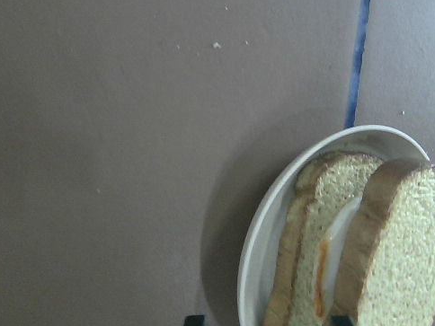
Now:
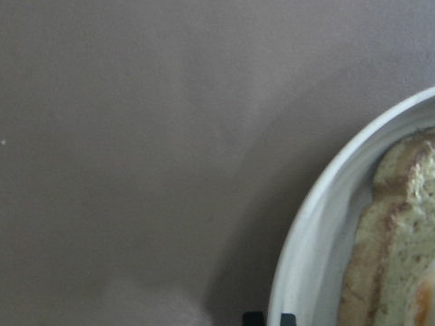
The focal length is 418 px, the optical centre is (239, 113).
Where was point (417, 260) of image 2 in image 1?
[320, 229]
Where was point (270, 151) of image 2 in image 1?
[237, 176]
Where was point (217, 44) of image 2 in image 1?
[205, 116]
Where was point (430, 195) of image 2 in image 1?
[327, 193]
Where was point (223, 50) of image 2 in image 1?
[208, 120]
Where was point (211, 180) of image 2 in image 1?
[204, 197]
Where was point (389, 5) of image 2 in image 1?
[302, 80]
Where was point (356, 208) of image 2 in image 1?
[286, 204]
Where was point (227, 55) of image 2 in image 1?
[211, 122]
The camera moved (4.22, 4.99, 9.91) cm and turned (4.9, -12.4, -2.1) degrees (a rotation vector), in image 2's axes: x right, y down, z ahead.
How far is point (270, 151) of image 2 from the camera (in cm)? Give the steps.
Match in image 1: (237, 176)
Lens distortion: small
Corrected for the turn = (237, 176) rotated by (-4.9, 12.4, 2.1) degrees = (326, 217)
Parallax in y = 217 - 151 = 66 px
Pixels from centre = 217 - 113 = 104 px
Depth = (focal length · move down - pixels from centre · move ahead) / parallax = (418 · 4.99 - 104 · 9.91) / 66 = (2085.82 - 1030.64) / 66 = 1055.18 / 66 = 16.0 cm
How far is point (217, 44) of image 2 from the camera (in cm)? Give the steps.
Match in image 1: (205, 116)
Lens distortion: small
Corrected for the turn = (205, 116) rotated by (-4.9, 12.4, 2.1) degrees = (295, 153)
Parallax in y = 153 - 44 = 109 px
Pixels from centre = 153 - 113 = 40 px
Depth = (focal length · move down - pixels from centre · move ahead) / parallax = (418 · 4.99 - 40 · 9.91) / 109 = (2085.82 - 396.4) / 109 = 1689.42 / 109 = 15.5 cm
